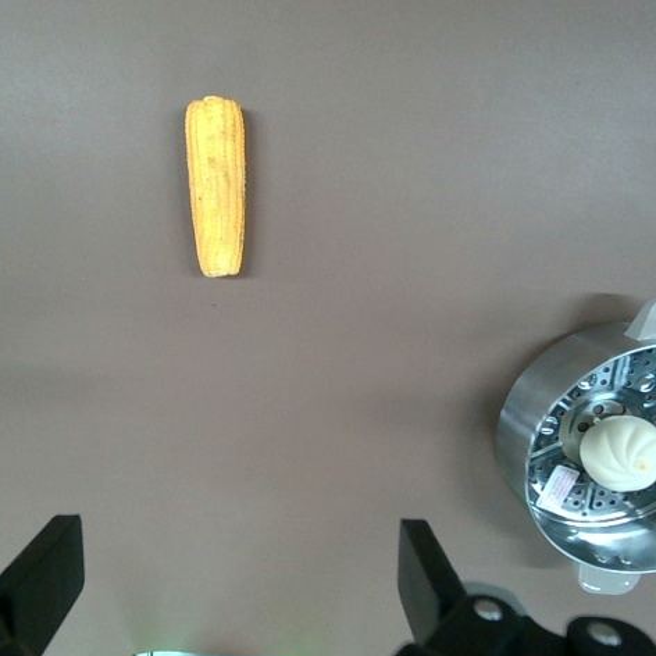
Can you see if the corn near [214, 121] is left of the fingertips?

yes

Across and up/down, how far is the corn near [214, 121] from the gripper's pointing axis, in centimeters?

4.2 cm left; 20.4 cm up

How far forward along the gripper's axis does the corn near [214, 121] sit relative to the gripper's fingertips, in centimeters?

~31.1 cm

